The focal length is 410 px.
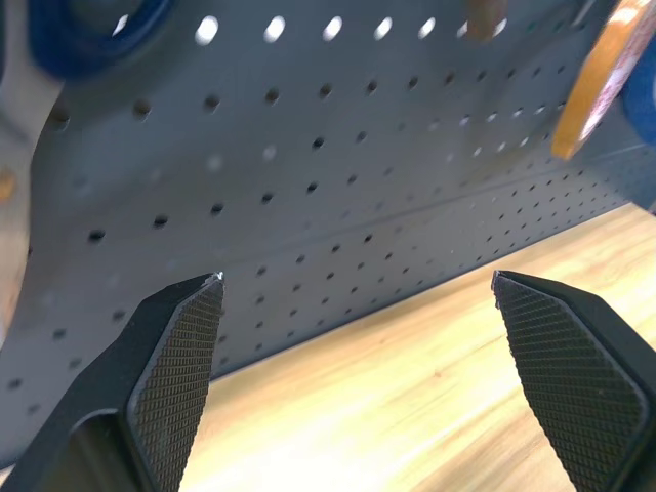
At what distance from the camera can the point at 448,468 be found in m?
0.229

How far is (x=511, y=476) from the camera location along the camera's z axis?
232mm

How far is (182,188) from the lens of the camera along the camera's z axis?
0.498 feet

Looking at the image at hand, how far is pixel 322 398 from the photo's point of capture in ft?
0.811

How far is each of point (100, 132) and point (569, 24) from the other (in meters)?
0.223

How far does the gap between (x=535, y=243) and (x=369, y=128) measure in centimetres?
28.2

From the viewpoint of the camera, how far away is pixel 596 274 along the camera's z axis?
0.367 meters

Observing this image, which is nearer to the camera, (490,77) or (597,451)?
(597,451)

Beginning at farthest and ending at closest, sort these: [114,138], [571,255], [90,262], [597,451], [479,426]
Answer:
1. [571,255]
2. [479,426]
3. [90,262]
4. [114,138]
5. [597,451]

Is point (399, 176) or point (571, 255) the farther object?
point (571, 255)

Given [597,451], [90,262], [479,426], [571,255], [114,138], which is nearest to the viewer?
[597,451]

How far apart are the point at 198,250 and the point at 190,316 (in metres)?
0.102

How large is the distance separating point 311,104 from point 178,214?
68mm

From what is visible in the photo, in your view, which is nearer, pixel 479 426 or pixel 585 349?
pixel 585 349

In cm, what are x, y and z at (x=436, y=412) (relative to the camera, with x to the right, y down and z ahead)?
(6.8, 10.4, 25.2)

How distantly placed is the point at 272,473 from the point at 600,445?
18.7cm

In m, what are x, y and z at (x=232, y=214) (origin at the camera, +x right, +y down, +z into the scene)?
(-0.042, -0.014, 0.174)

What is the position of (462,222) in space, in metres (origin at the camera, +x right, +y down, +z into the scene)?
(0.098, -0.018, 0.294)

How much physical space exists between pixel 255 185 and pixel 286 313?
0.352 feet

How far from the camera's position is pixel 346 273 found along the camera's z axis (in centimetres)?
25.9

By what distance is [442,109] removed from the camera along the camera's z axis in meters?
0.198

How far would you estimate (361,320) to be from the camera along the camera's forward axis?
293 millimetres

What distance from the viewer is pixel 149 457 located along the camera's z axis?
6.2 cm
